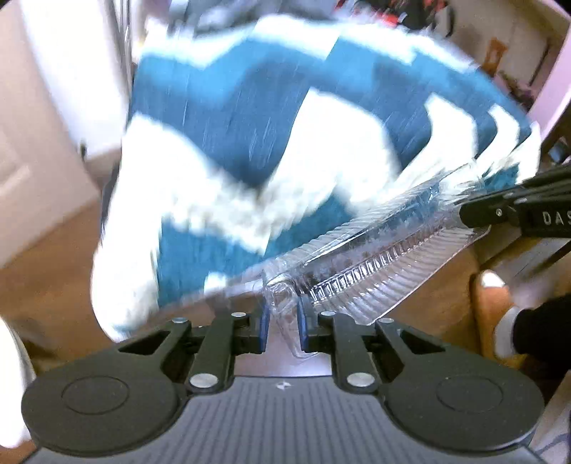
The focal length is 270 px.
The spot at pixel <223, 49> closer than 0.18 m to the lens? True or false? False.
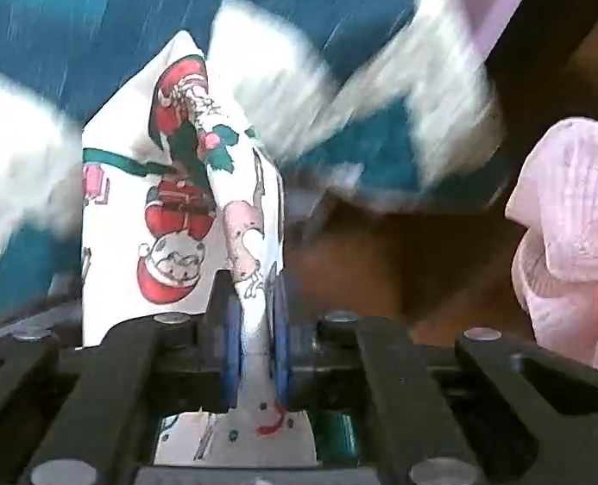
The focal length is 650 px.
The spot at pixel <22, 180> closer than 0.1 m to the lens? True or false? False.
